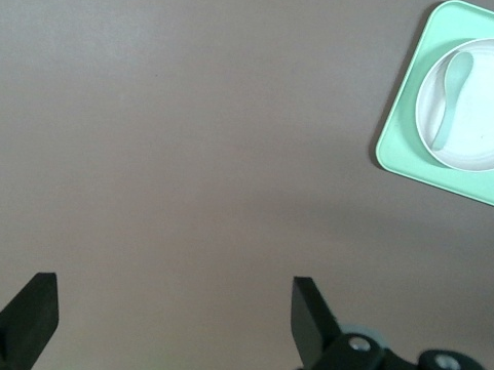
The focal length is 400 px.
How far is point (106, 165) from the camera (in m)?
0.63
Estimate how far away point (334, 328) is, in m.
0.12
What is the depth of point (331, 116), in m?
0.61
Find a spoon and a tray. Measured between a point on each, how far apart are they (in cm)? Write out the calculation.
Spoon: at (458, 70), depth ≈ 58.5 cm
Tray: at (456, 22), depth ≈ 58.4 cm
Offset in the image plane ≈ 7.2 cm
Depth offset = 58.5 - 58.4 = 0.1 cm
Straight-line distance = sqrt(offset in the image plane^2 + depth offset^2) = sqrt(7.2^2 + 0.1^2) = 7.2 cm
